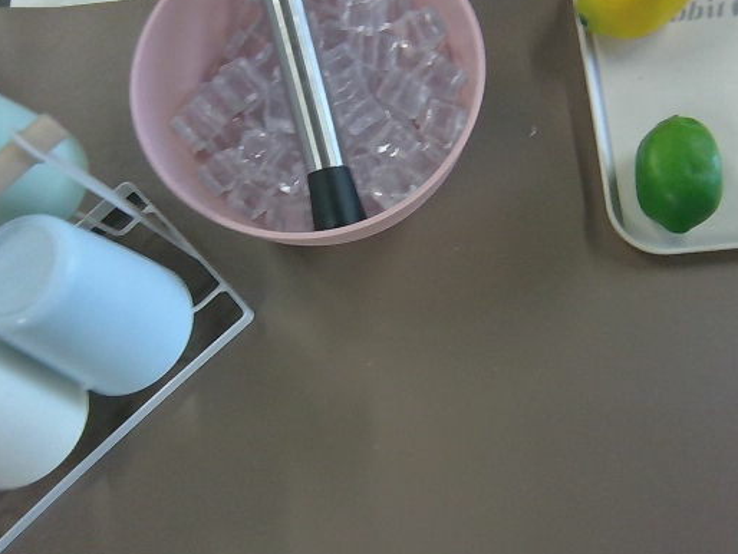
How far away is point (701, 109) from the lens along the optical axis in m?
0.432

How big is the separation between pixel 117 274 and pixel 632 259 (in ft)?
0.987

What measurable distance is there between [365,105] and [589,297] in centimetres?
18.3

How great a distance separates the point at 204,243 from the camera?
0.458 meters

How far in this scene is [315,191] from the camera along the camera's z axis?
36.4 centimetres

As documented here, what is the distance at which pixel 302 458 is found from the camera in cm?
41.6

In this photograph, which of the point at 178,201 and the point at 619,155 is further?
the point at 178,201

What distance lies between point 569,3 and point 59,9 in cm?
38.1

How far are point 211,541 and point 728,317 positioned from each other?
0.345 metres

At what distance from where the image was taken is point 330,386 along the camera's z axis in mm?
424

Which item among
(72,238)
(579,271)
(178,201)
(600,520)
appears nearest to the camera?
(72,238)

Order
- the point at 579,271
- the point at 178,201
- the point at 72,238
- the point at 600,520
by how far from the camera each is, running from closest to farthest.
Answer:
the point at 72,238, the point at 600,520, the point at 579,271, the point at 178,201

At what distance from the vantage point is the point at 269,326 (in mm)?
439

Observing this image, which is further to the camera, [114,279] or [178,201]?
[178,201]

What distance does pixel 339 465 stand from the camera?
0.412 meters

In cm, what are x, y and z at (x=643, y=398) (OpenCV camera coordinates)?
(16.6, 7.3, 39.5)

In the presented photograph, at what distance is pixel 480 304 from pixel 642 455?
0.132 metres

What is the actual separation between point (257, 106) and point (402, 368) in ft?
0.608

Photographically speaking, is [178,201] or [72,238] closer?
[72,238]

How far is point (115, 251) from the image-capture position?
1.058ft

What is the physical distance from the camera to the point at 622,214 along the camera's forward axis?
42.0cm

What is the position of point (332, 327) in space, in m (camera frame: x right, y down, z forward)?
(-0.023, 0.033, 0.433)

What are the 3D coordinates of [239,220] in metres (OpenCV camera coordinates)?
(-0.075, -0.033, 0.393)
